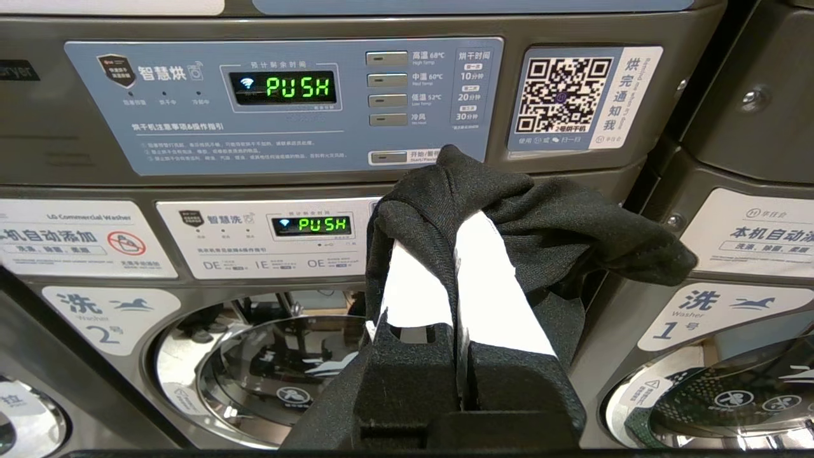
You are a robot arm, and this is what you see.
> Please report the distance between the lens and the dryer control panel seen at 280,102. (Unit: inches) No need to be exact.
11in.
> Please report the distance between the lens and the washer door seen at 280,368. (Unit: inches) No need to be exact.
23in.
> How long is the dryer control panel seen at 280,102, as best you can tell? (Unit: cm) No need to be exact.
27cm.
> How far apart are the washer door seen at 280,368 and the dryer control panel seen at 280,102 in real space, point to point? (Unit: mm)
433mm.
